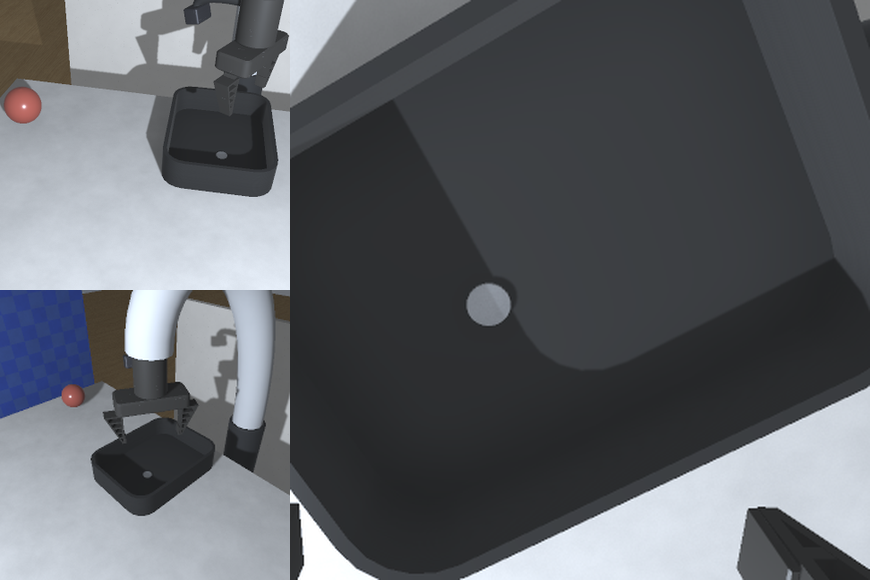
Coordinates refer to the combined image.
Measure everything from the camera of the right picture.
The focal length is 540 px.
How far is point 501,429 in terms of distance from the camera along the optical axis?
9.49 inches

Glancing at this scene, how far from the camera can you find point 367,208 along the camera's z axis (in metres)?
0.204

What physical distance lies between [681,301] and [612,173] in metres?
0.063

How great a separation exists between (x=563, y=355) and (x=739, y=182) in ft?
0.332

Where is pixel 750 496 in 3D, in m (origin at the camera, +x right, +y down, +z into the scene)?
(0.081, 0.100, 0.277)

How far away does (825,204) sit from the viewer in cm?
23.2

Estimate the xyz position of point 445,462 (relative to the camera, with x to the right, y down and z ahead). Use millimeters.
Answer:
(-62, 79, 241)

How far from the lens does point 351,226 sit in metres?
0.204

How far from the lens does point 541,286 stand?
0.740 feet

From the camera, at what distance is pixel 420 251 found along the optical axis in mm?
212

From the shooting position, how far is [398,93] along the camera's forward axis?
192mm

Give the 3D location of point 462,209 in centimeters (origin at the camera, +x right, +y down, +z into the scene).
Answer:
(-4.8, -3.2, 21.1)

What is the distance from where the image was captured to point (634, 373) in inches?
9.62

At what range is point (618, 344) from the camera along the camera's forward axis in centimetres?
23.9
